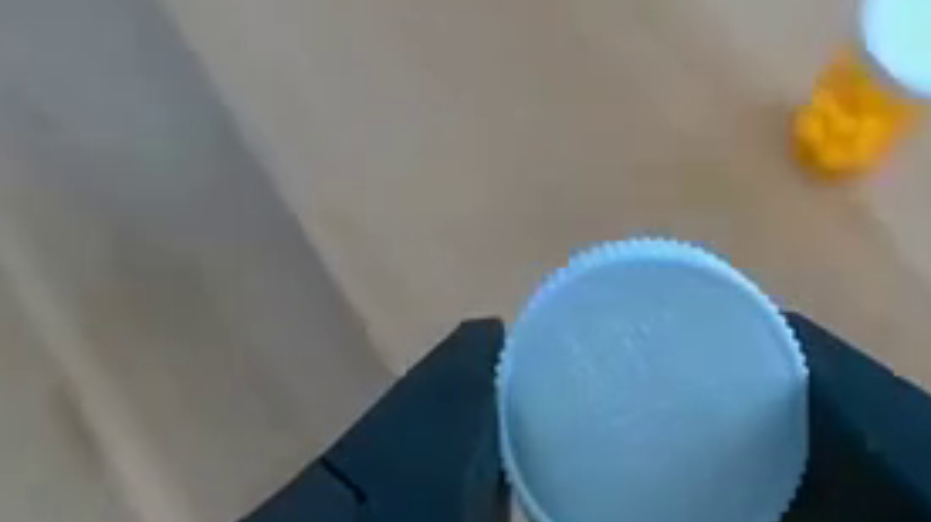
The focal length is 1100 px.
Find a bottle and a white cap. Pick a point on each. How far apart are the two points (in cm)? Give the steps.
Bottle: pixel (925, 55), depth ~ 19.5 cm
White cap: pixel (655, 371), depth ~ 8.7 cm
Gap in the image plane ~ 7.0 cm
Depth gap = 19.5 - 8.7 = 10.8 cm
Total distance = sqrt(gap in the image plane**2 + depth gap**2) = sqrt(7.0**2 + 10.8**2) = 12.9 cm
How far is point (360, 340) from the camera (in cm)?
28.5
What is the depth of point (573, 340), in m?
0.09
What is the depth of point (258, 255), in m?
0.29
